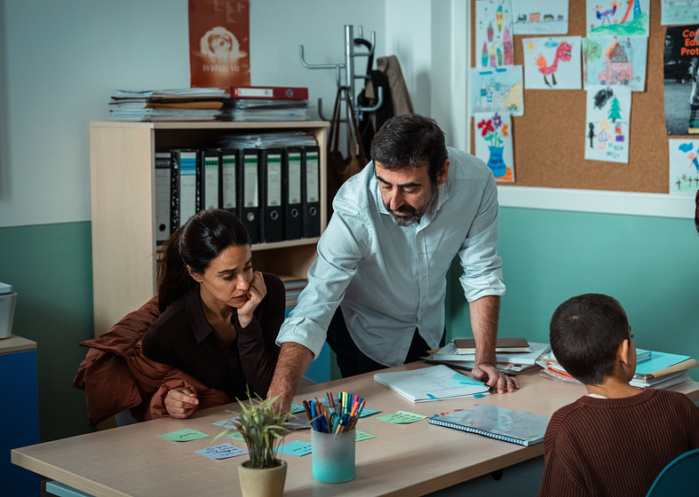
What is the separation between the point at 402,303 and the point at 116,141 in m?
1.21

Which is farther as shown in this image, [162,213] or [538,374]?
[162,213]

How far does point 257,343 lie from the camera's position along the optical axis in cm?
200

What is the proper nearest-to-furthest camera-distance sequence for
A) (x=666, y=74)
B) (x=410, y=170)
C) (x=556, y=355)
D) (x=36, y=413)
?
(x=556, y=355), (x=410, y=170), (x=36, y=413), (x=666, y=74)

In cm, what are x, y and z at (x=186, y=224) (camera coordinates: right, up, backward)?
(-43, 6, -206)

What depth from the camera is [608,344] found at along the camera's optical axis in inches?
55.2

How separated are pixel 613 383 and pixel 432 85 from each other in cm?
248

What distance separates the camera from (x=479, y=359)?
84.5 inches

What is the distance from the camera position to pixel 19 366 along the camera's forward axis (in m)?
2.38

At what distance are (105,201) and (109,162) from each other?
145 millimetres

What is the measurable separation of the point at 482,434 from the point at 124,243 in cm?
162

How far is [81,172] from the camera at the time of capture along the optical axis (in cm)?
289

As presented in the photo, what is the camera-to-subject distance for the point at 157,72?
307 cm

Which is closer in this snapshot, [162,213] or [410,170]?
[410,170]

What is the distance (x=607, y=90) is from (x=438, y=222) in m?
1.26

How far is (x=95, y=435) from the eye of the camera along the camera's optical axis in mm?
1671

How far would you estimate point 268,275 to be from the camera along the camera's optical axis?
7.19 feet

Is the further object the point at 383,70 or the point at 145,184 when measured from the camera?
the point at 383,70

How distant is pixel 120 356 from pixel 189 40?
5.40ft

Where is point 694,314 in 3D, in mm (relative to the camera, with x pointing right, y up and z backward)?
(1282, -246, -2928)

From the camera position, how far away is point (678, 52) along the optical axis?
9.43ft

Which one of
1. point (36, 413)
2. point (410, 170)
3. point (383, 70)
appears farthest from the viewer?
point (383, 70)

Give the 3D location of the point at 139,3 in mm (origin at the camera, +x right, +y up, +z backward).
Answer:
(-798, 934, -2994)
